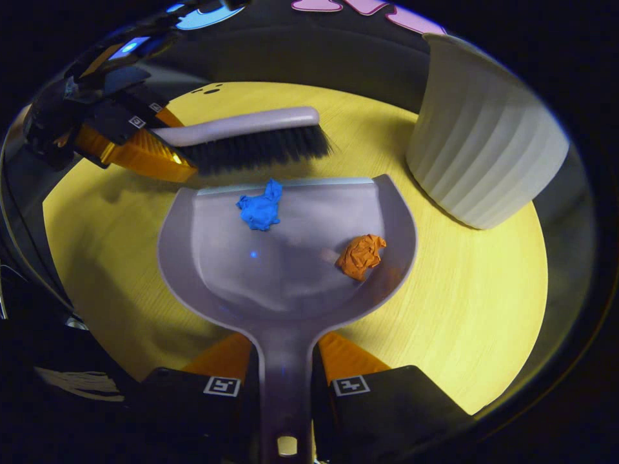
Comparing the small broom at <247, 136> and the dustpan at <229, 257>, the more distant object is the dustpan.
In camera coordinates, the orange paper ball at <361, 256> has a depth of 6 inches.
The distance from the dustpan at <229, 257> to the small broom at <247, 136> is 4 inches.
The range from the camera to the blue paper ball at <260, 207> is 7 inches.
